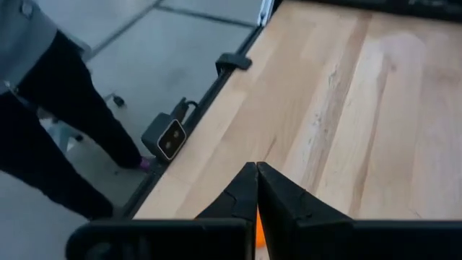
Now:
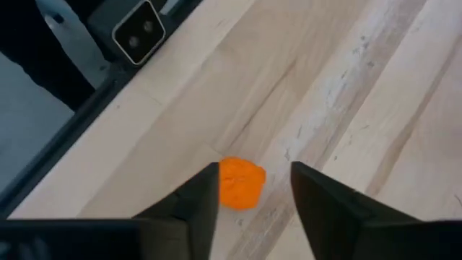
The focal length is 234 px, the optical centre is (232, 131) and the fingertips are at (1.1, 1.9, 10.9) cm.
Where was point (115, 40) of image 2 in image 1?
[158, 146]
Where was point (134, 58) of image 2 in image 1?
[168, 155]
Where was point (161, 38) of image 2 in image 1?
[183, 140]
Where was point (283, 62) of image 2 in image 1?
[267, 140]
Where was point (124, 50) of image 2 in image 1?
[163, 151]
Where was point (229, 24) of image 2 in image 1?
[226, 124]
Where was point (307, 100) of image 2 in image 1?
[289, 161]
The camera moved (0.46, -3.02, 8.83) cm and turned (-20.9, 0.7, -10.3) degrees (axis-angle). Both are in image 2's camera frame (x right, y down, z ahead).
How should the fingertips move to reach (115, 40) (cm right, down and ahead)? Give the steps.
Same point in image 1: (158, 146)
Lens distortion: small
With the camera's turn undone = (158, 146) rotated by (20.9, -0.7, 10.3) degrees = (157, 44)
Shift in x = 157 - 115 = 42 px
Pixels from centre = 157 - 232 = -75 px
Depth = (focal length · move right - pixels from centre · move ahead) / shift = (234 · 0.46 - (-75) · 8.83) / 42 = (107.64 - (-662.25)) / 42 = 769.89 / 42 = 18.3 cm
Right of the camera = (x - centre x) · depth / focal length = (115 - 232) · 18.3 / 234 = -9.2 cm
Down from the camera = (y - centre y) · depth / focal length = (40 - 131) · 18.3 / 234 = -7.1 cm
From the fingertips = (right, down, depth) - fingertips = (-9.2, -7.1, 18.3) - (1.1, 1.9, 10.9) = (-10.3, -9.0, 7.4) cm
Between the fingers? no
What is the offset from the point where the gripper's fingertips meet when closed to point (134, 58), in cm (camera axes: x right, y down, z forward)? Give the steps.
Same point in image 1: (168, 155)
Lens distortion: small
With the camera's turn undone = (168, 155) rotated by (20.9, -0.7, 10.3) degrees = (167, 56)
Shift in x = 167 - 134 = 33 px
Pixels from centre = 167 - 232 = -65 px
Depth = (focal length · move right - pixels from centre · move ahead) / shift = (234 · 0.46 - (-65) · 8.83) / 33 = (107.64 - (-573.95)) / 33 = 681.59 / 33 = 20.7 cm
Right of the camera = (x - centre x) · depth / focal length = (134 - 232) · 20.7 / 234 = -8.7 cm
Down from the camera = (y - centre y) · depth / focal length = (58 - 131) · 20.7 / 234 = -6.5 cm
From the fingertips = (right, down, depth) - fingertips = (-8.7, -6.5, 20.7) - (1.1, 1.9, 10.9) = (-9.8, -8.4, 9.8) cm
Between the fingers? no
